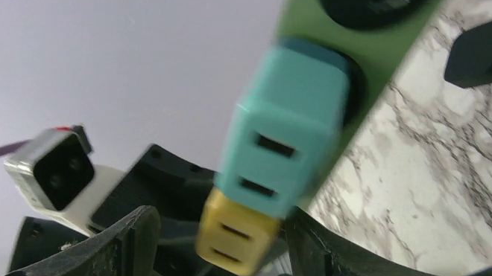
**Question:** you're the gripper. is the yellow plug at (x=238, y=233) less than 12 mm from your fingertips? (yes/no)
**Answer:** no

